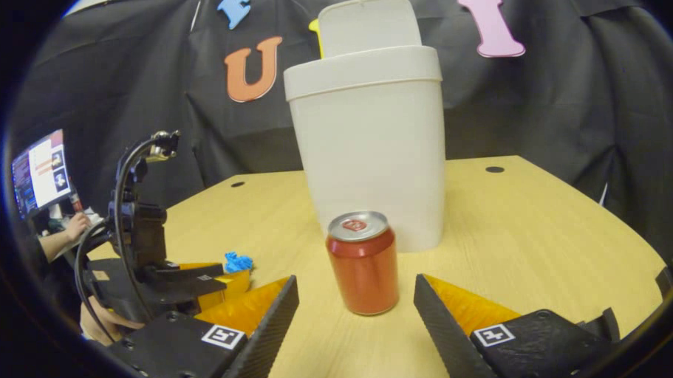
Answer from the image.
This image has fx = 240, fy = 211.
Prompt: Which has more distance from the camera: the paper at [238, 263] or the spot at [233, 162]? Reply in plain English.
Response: Of the pair the spot at [233, 162] and the paper at [238, 263], the one farther out is the spot at [233, 162].

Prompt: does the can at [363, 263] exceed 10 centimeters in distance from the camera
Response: Yes.

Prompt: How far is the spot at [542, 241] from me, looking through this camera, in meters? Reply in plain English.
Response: In camera coordinates, the spot at [542, 241] has a depth of 0.229 meters.

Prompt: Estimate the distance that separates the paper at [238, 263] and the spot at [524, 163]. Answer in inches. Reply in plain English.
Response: The 3D distance between the paper at [238, 263] and the spot at [524, 163] comes to 29.6 inches.

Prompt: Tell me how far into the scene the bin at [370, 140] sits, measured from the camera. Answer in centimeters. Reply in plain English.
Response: The camera is separated from the bin at [370, 140] by 26.2 centimeters.

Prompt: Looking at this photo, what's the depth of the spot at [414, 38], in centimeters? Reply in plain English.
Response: In this image, the depth of the spot at [414, 38] is roughly 32.8 centimeters.

